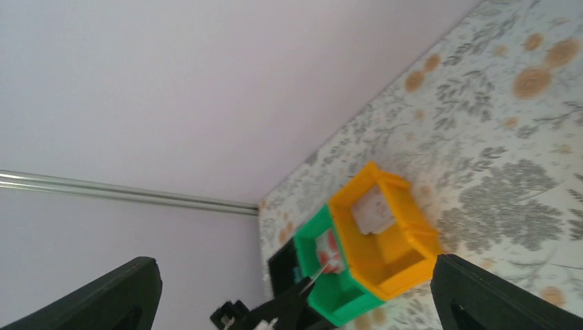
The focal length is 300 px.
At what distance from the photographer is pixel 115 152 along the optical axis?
65.0 centimetres

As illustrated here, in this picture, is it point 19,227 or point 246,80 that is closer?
point 246,80

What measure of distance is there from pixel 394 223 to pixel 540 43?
312 millimetres

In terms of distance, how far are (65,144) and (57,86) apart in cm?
16.9

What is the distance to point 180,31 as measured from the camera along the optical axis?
42.6 centimetres

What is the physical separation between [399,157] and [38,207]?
792 millimetres

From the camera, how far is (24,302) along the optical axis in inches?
22.78

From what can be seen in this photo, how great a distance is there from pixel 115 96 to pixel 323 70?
1.214ft

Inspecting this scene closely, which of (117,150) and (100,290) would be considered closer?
(100,290)

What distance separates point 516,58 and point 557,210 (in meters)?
0.201

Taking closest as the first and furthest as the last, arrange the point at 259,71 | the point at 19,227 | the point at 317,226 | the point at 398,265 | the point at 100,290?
the point at 100,290, the point at 398,265, the point at 259,71, the point at 317,226, the point at 19,227

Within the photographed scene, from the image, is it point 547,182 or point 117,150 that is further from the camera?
point 117,150

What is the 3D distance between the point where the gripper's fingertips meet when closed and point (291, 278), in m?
0.613

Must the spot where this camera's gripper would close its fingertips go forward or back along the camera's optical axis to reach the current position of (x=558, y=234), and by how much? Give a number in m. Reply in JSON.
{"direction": "forward", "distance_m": 0.222}

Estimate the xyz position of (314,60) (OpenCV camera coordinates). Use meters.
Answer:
(0.037, -0.182, 0.499)

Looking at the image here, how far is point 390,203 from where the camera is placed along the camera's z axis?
417mm

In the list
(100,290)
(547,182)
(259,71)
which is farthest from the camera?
(259,71)

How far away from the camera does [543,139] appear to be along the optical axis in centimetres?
34.4

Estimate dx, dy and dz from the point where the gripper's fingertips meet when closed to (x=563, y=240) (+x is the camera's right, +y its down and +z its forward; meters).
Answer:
(0.287, 0.044, 0.217)

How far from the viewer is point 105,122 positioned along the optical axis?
22.34 inches

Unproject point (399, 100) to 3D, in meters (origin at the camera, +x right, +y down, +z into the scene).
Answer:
(0.196, -0.124, 0.540)

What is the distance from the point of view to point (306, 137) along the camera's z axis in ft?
2.254

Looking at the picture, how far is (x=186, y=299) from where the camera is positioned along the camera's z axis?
0.739 meters

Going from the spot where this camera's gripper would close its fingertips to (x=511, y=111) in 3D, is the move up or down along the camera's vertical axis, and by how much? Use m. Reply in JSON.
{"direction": "up", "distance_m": 0.107}

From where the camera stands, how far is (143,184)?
779 mm

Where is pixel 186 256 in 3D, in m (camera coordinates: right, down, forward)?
(-0.285, 0.238, 0.791)

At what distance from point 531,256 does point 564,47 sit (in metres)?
0.247
